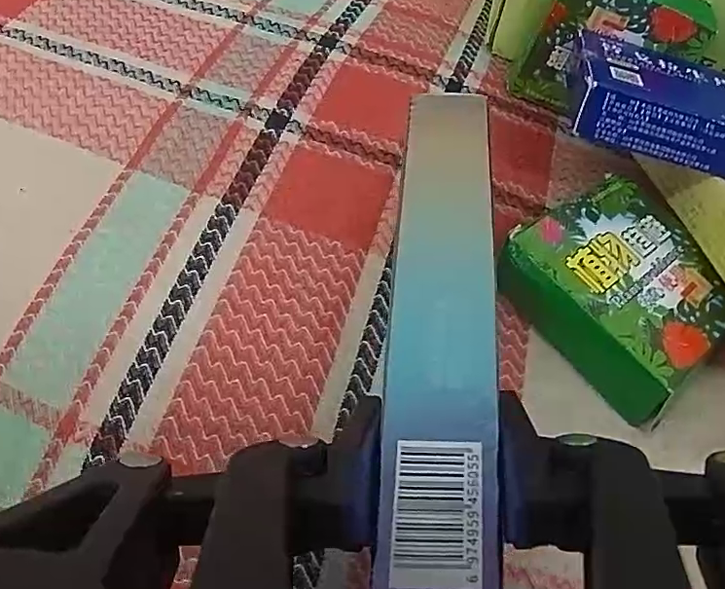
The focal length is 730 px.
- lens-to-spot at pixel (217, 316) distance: 0.18 m.
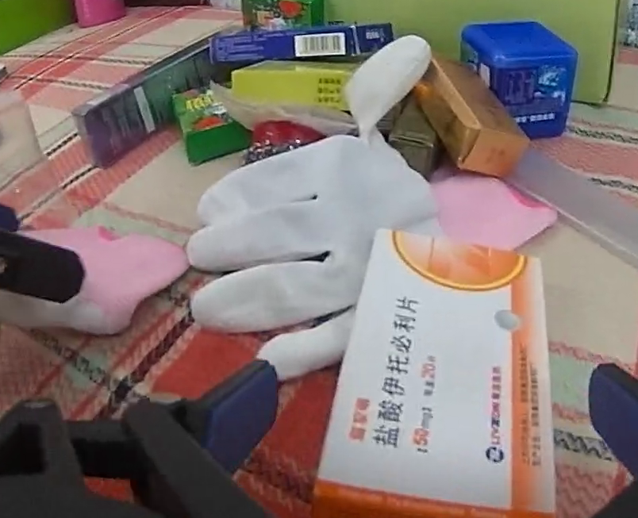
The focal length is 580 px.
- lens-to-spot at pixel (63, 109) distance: 0.44 m.
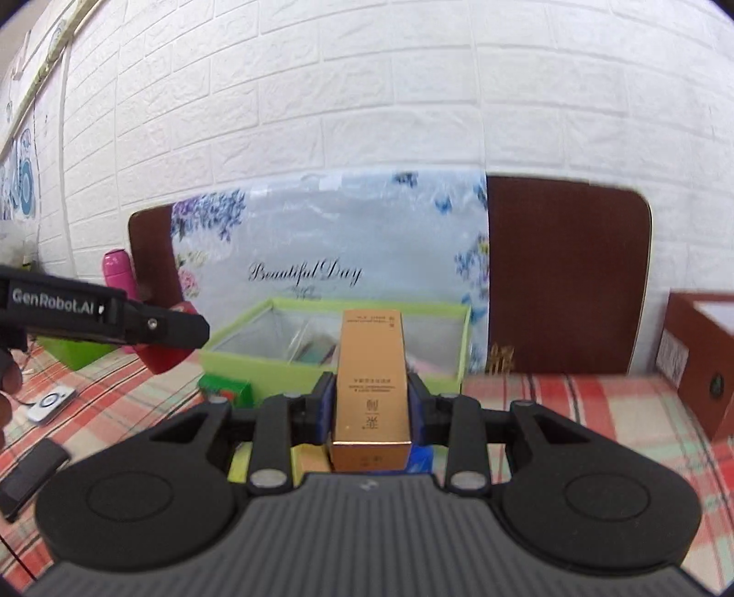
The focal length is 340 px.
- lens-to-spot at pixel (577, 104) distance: 0.30 m.
